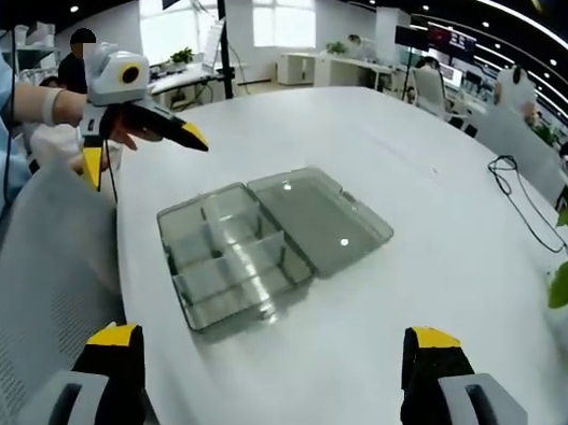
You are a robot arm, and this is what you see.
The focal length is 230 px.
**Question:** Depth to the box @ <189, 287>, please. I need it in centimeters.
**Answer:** 19.0

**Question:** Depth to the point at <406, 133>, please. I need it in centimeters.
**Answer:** 57.2

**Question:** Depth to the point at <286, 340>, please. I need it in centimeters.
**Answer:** 18.4

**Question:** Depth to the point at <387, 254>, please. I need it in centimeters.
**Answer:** 25.8

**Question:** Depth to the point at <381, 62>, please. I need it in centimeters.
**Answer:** 314.2

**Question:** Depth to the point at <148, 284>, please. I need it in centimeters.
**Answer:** 22.0

